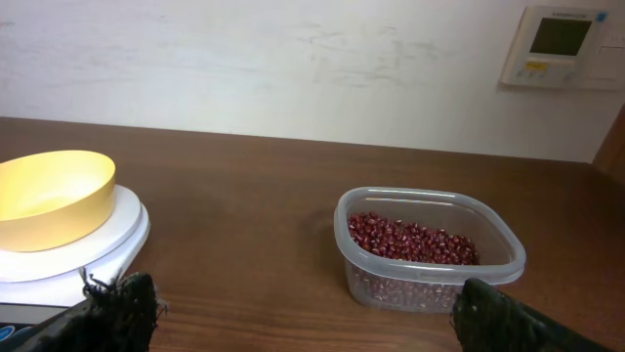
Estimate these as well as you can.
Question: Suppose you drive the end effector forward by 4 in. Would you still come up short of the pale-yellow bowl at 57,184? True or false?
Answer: true

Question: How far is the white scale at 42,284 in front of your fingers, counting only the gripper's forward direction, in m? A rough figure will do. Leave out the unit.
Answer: 0.13

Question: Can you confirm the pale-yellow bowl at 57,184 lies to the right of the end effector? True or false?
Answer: false

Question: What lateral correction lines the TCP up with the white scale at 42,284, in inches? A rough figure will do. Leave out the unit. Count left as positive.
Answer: 9

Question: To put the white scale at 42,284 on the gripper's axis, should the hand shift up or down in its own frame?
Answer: down

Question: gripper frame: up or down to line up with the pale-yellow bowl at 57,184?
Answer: down

